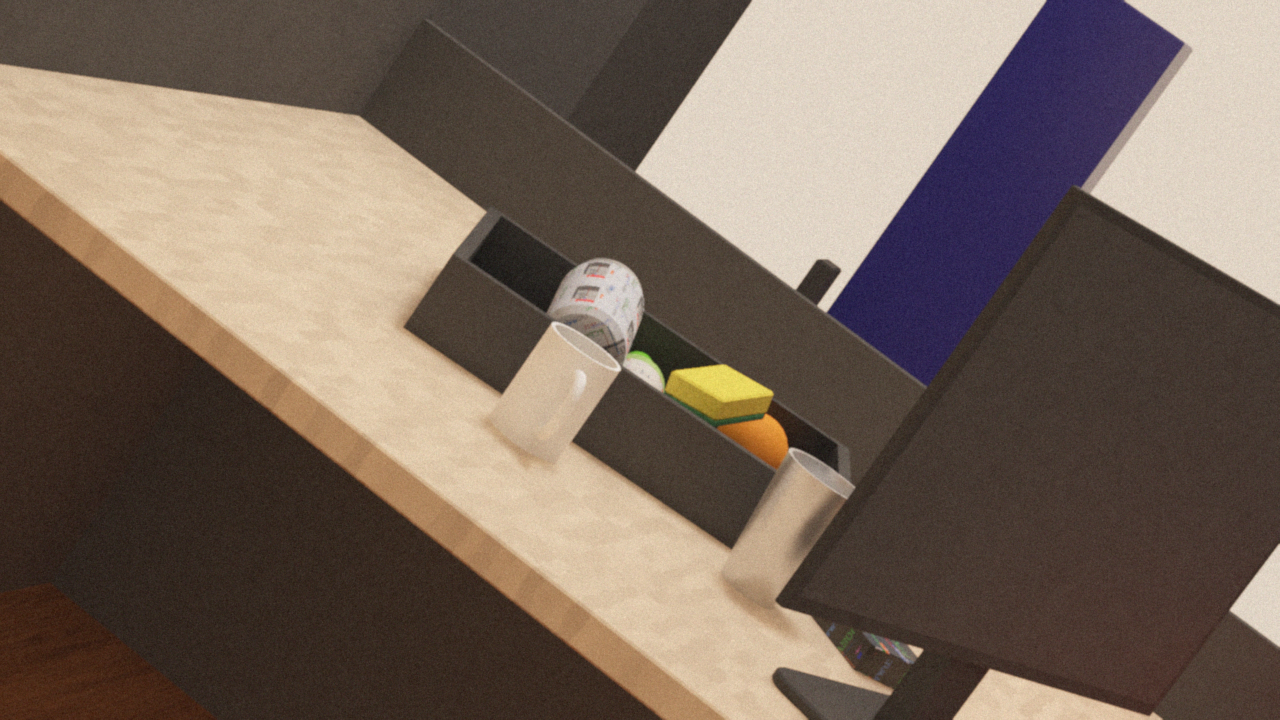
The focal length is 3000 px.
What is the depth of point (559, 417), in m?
2.320
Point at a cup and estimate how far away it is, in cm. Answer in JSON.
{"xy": [784, 527], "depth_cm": 236.3}
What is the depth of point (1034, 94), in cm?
560.0
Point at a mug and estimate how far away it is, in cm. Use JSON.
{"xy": [554, 392], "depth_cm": 235.3}
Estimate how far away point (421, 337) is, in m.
2.475
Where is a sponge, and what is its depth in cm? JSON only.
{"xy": [719, 395], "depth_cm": 257.3}
